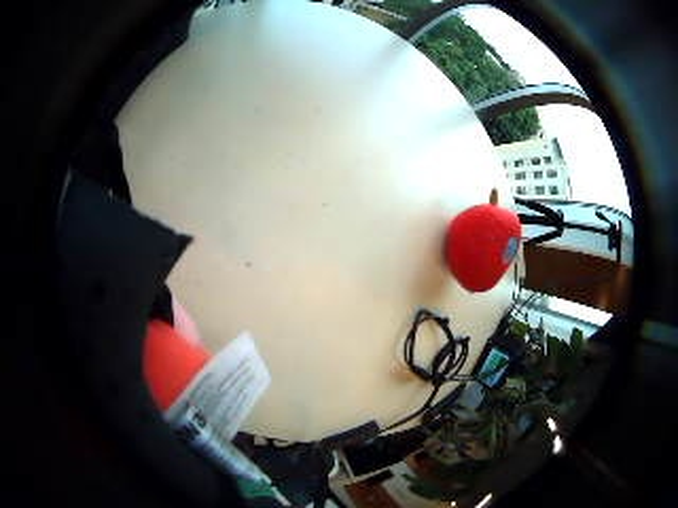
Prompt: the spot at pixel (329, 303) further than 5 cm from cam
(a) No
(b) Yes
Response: (b) Yes

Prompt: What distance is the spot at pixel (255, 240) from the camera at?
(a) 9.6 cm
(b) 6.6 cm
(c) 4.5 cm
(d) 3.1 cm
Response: (a) 9.6 cm

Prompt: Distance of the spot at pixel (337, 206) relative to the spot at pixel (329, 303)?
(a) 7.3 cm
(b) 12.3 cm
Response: (a) 7.3 cm

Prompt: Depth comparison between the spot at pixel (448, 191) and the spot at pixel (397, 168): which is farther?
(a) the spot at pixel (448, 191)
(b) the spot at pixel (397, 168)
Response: (a) the spot at pixel (448, 191)

